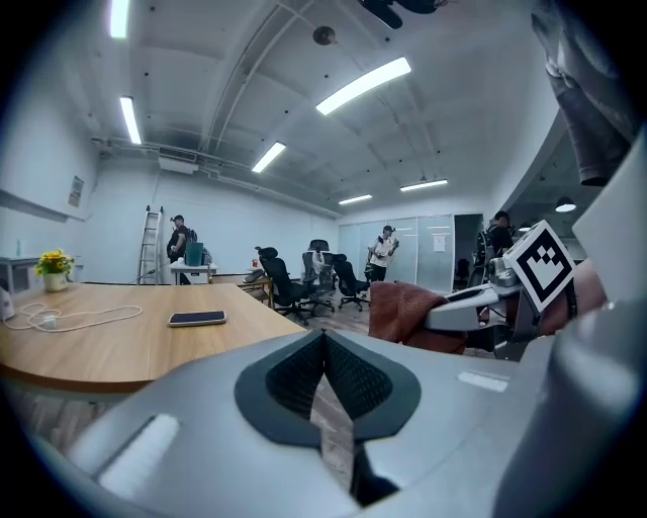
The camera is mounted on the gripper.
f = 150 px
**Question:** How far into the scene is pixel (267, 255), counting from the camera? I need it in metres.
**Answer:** About 1.743 m from the camera.

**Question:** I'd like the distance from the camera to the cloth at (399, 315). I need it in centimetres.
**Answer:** The cloth at (399, 315) sits about 17.8 cm away.

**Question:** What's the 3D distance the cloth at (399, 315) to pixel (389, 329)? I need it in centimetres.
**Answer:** I'd say 2.4 cm.

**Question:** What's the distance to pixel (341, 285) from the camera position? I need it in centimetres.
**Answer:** Around 277.1 cm.

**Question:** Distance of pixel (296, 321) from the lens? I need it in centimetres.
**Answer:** Looks like 208.3 cm.

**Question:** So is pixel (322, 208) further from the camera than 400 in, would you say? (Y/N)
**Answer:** N

